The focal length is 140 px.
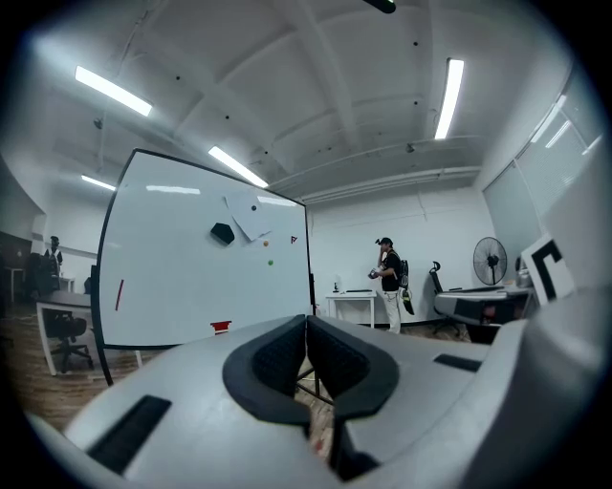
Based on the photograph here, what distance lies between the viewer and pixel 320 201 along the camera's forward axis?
319.7 centimetres

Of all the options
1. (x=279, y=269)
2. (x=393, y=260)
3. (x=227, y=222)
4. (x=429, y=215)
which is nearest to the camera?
(x=227, y=222)

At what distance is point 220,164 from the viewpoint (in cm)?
288.4

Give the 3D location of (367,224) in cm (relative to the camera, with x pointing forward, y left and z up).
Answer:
(302.0, -136.2, 43.8)

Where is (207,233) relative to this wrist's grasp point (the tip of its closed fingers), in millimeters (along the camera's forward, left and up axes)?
(523, 495, 109)

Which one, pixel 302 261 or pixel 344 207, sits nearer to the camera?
pixel 302 261

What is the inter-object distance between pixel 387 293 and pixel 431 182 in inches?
106.32

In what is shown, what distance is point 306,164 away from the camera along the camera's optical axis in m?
3.39

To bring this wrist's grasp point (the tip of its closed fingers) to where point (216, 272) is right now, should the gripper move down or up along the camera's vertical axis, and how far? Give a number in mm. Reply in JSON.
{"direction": "down", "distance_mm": 84}

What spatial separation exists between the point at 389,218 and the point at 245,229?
9.838 ft

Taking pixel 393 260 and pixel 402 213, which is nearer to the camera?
pixel 393 260

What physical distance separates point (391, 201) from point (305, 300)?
2.97 m

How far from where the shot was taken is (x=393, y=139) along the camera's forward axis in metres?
2.57

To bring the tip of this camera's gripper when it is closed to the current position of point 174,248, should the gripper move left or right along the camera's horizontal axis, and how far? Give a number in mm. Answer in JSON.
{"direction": "left", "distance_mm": 590}

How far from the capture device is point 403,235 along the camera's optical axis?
8.682 ft

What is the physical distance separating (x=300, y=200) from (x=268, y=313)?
2.78m

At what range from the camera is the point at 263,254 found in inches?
33.52

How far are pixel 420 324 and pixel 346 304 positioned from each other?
1575 mm

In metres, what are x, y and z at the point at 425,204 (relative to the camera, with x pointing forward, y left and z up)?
(2.510, -2.539, 0.853)

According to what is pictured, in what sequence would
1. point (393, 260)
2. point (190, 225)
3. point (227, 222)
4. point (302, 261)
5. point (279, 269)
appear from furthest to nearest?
1. point (393, 260)
2. point (302, 261)
3. point (279, 269)
4. point (227, 222)
5. point (190, 225)

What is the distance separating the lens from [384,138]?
2577mm

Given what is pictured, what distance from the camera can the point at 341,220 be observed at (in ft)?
10.83

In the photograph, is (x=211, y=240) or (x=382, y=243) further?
(x=382, y=243)

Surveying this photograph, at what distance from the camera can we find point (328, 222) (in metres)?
3.44

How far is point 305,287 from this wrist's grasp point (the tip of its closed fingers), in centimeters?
97.9

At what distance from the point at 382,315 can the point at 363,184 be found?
8.754 ft

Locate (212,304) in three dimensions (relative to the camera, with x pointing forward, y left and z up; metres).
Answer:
(0.593, 0.443, -0.284)
